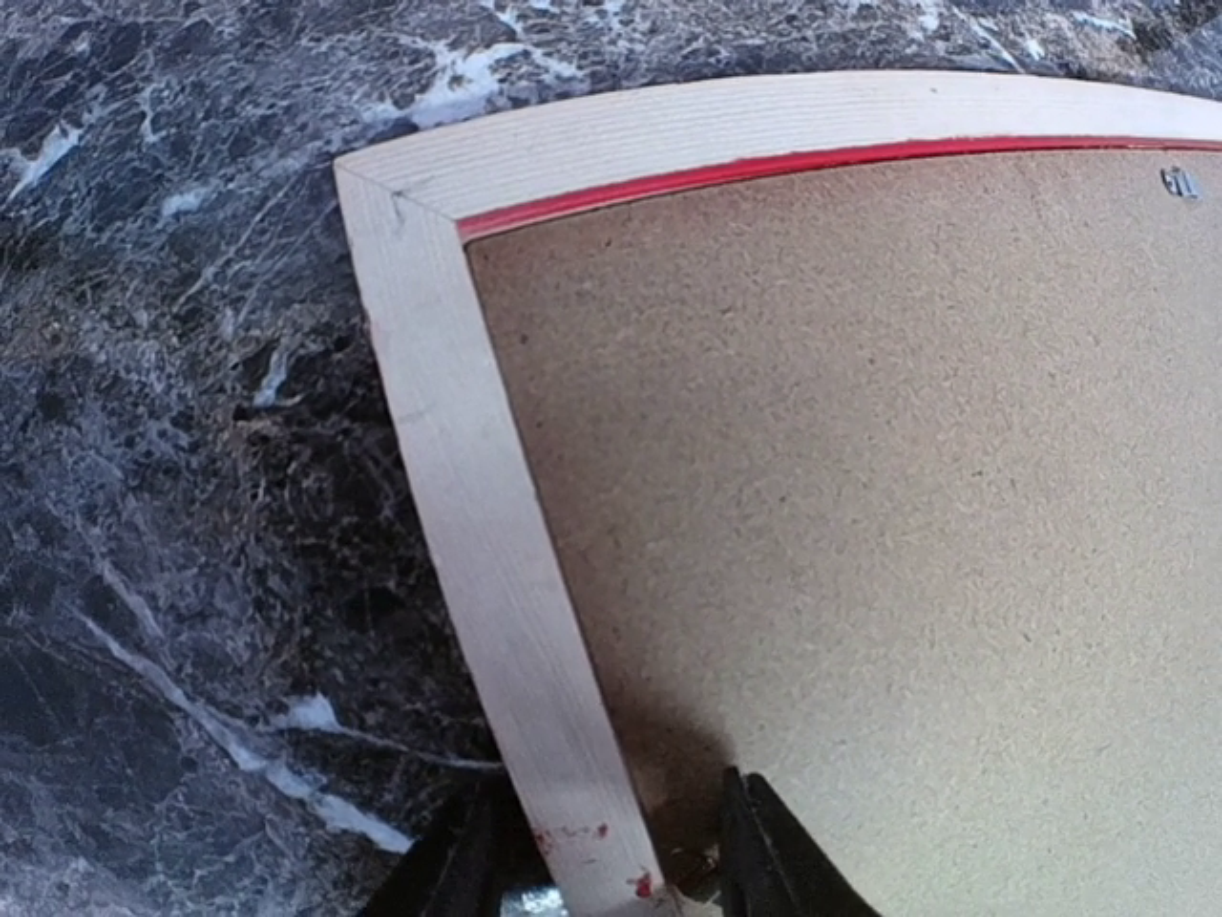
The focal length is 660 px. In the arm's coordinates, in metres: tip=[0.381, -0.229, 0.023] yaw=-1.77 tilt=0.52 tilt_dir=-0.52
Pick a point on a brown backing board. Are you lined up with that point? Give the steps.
Brown backing board: pixel (871, 430)
Spot straight below the gripper: (610, 808)
Gap right in the picture ~ 0.045 m
Gap up in the picture ~ 0.058 m
Picture right, in the arm's axes = (cos(yaw), sin(yaw)) = (cos(-1.77), sin(-1.77)) = (-0.198, -0.980)
Picture up, in the arm's axes = (-sin(yaw), cos(yaw)) = (0.980, -0.198)
Move = gap right * picture right + gap up * picture up = 0.045 * (-0.198, -0.980) + 0.058 * (0.980, -0.198) = (0.048, -0.056) m
New position = tip + move = (0.381, -0.229) + (0.048, -0.056) = (0.429, -0.285) m
Length of the move = sqrt(0.048**2 + (-0.056)**2) = 0.074 m
Lined up (within 0.02 m)? 0.074 >= 0.02, so no
